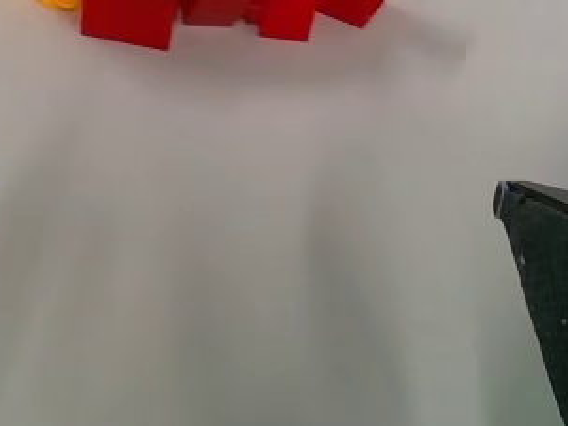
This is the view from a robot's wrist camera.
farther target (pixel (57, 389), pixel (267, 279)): pixel (267, 279)
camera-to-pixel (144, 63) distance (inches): 9.8
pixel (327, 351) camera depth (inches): 7.1
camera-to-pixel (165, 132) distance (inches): 8.9
